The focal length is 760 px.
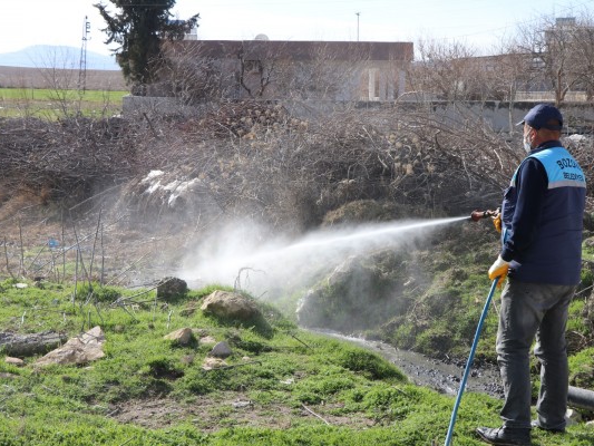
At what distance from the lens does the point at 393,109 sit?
515 inches

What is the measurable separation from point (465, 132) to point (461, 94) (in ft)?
55.7

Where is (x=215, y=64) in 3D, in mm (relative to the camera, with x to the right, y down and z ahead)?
(-3191, -6231, 29954)

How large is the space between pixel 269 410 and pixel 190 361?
1107mm

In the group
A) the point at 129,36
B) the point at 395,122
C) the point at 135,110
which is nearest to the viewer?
the point at 395,122

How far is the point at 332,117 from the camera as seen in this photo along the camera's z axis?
13276 mm

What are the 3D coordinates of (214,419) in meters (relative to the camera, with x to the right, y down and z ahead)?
(-0.59, 1.41, 5.49)

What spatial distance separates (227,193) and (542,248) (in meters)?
8.89

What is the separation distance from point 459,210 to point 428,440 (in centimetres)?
699

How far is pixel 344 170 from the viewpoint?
12548mm

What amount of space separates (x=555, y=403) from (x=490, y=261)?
504cm

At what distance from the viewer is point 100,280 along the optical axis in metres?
9.20

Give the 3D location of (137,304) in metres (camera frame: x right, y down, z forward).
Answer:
(-1.77, 0.91, 8.49)

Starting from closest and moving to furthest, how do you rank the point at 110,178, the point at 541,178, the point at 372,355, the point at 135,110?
the point at 541,178
the point at 372,355
the point at 110,178
the point at 135,110

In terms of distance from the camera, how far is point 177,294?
8.83 m

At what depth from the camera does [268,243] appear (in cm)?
1223

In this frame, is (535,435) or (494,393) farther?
(494,393)

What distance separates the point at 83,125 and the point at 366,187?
29.9ft

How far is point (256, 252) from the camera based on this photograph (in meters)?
12.1

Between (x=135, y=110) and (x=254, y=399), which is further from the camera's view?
(x=135, y=110)

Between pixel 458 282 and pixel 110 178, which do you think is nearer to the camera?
pixel 458 282

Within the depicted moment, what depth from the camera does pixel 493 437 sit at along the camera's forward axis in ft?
16.3

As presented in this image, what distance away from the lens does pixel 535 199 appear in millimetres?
4767
